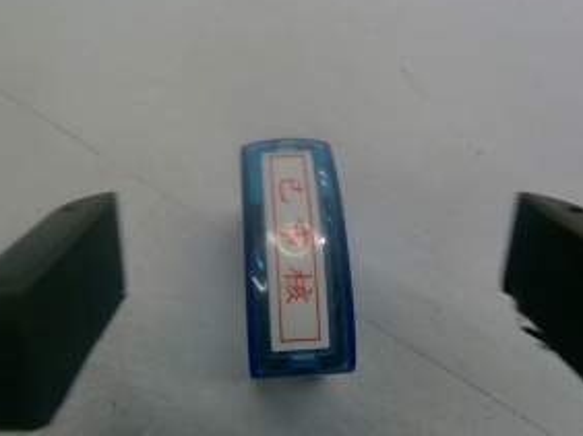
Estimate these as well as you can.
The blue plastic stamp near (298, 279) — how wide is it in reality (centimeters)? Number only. 1.9
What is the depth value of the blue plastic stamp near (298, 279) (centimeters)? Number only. 8.0
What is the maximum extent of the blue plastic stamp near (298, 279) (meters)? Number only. 0.045
